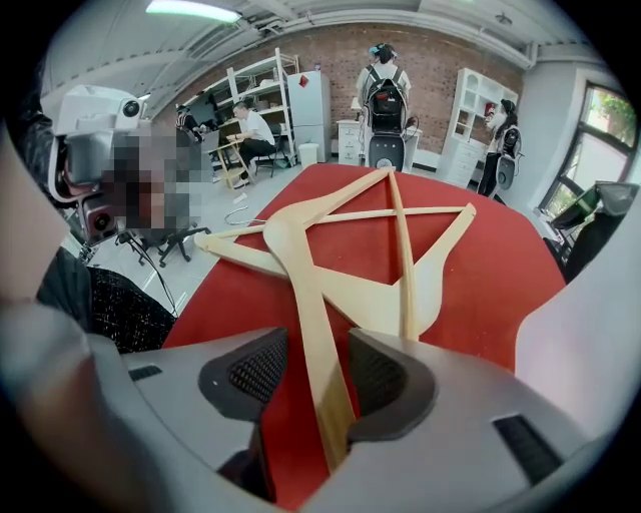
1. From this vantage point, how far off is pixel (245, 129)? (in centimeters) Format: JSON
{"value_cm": 171.2}
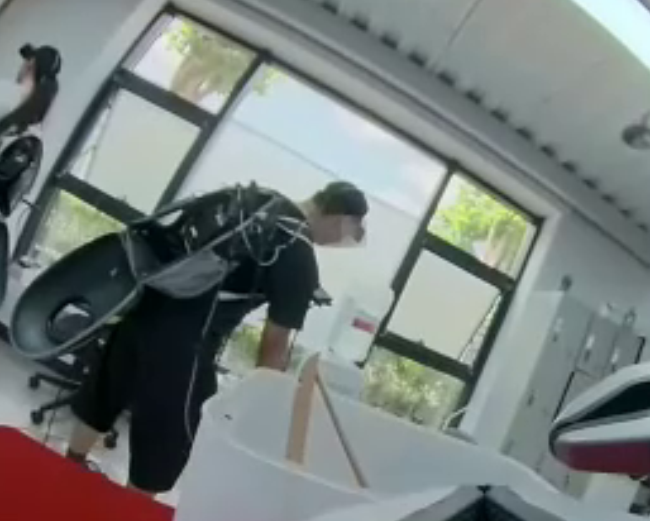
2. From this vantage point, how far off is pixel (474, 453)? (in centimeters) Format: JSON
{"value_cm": 43.7}
